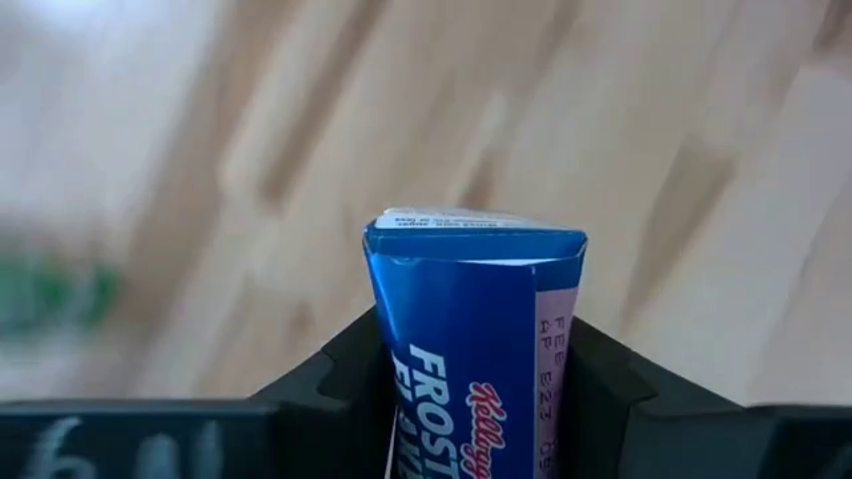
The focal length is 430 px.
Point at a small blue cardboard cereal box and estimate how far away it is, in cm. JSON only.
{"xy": [474, 347], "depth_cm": 6.7}
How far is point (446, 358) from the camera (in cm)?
6.8
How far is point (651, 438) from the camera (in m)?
0.056
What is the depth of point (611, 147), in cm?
22.9
